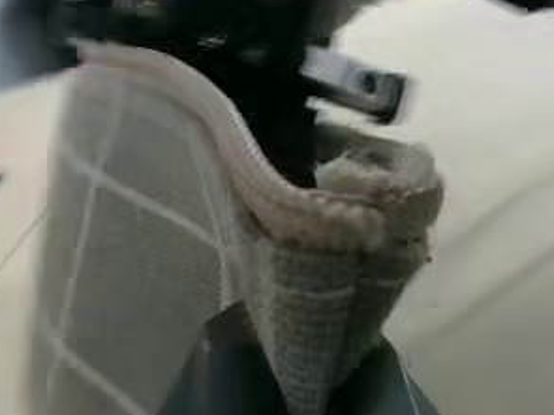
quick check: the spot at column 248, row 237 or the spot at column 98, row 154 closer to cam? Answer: the spot at column 248, row 237
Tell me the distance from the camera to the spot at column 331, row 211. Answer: 6.3 centimeters
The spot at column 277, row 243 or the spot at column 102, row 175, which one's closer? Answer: the spot at column 277, row 243
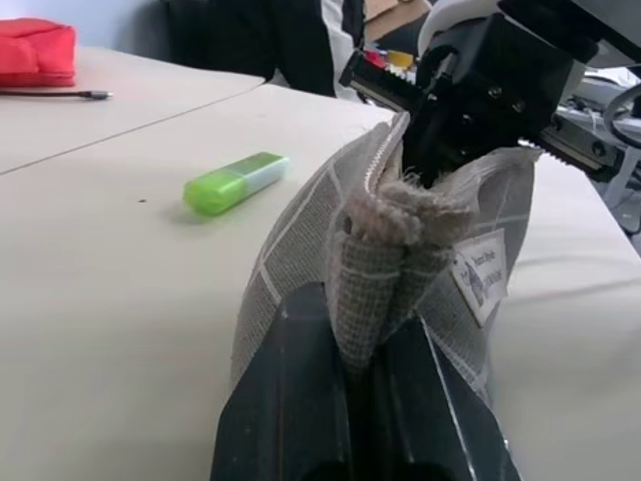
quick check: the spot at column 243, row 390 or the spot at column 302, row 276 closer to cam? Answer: the spot at column 243, row 390
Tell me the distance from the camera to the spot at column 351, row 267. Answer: 6.2 centimeters
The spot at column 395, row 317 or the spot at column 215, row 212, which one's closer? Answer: the spot at column 395, row 317
